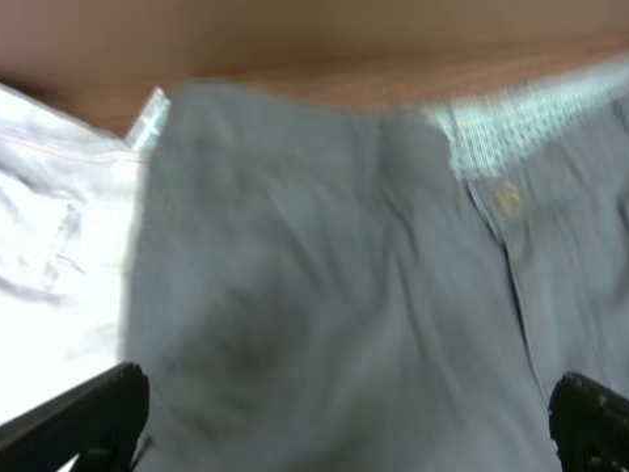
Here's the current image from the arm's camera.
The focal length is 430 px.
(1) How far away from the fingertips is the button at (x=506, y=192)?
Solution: 8.5 inches.
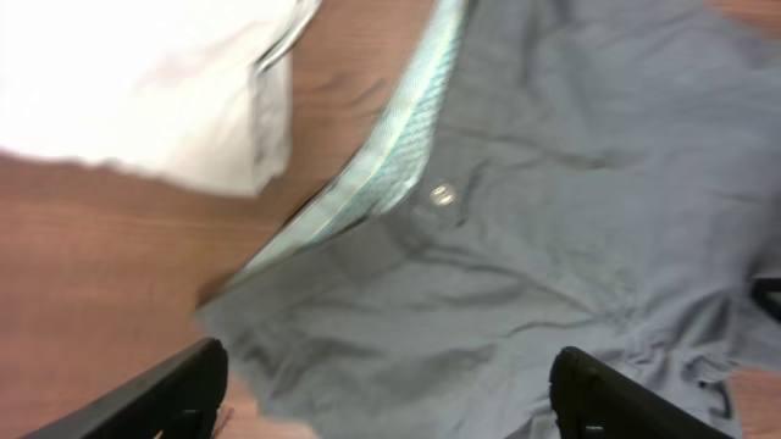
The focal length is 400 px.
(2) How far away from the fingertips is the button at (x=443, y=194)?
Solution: 9.3 inches.
